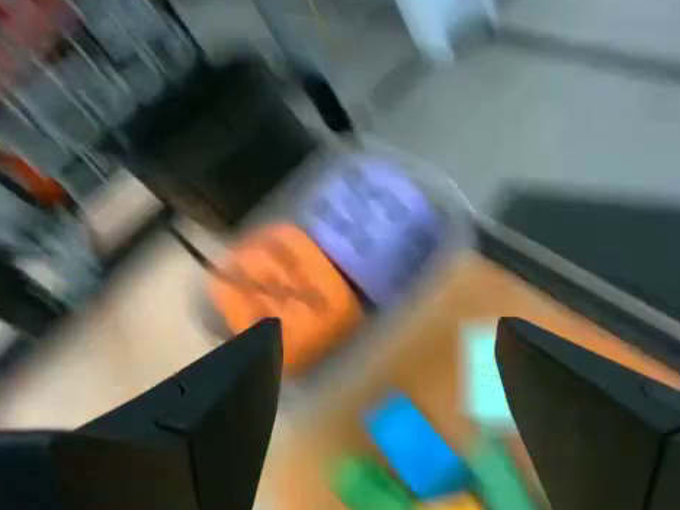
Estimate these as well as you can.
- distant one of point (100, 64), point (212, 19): point (212, 19)
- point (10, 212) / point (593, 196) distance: 2.67 meters
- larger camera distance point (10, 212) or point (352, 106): point (10, 212)
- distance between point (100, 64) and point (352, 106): 1.02 meters
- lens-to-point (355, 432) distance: 0.30 meters
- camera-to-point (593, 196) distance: 0.75 meters
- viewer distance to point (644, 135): 1.34 meters
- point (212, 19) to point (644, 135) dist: 2.90 meters
